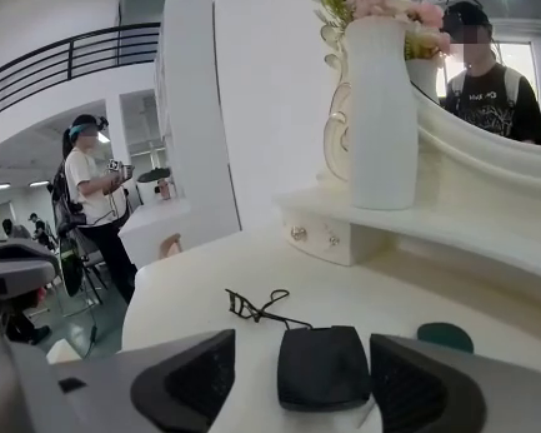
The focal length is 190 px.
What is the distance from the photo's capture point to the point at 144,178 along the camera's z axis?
2.08m

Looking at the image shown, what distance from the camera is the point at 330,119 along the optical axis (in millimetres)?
341

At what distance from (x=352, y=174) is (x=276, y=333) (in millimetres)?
214

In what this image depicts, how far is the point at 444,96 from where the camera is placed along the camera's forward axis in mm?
174

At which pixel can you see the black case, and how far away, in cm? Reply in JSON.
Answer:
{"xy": [321, 367], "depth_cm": 10.6}

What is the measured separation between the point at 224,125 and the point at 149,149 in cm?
345.1

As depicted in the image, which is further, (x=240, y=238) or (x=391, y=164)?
(x=240, y=238)

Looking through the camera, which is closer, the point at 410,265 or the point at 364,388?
the point at 364,388

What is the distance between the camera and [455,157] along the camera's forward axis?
0.17 m

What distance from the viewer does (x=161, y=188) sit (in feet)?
5.30

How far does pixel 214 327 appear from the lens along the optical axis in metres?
0.19

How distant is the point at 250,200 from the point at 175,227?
0.41 m

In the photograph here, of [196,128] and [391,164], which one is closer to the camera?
[391,164]

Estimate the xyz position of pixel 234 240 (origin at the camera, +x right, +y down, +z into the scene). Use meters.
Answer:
(-0.083, 0.054, 0.430)

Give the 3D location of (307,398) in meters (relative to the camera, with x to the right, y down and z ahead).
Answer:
(0.020, 0.118, 0.088)

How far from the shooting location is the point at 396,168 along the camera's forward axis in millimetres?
188

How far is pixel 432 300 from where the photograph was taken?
6.02 inches

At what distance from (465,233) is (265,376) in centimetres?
22.8
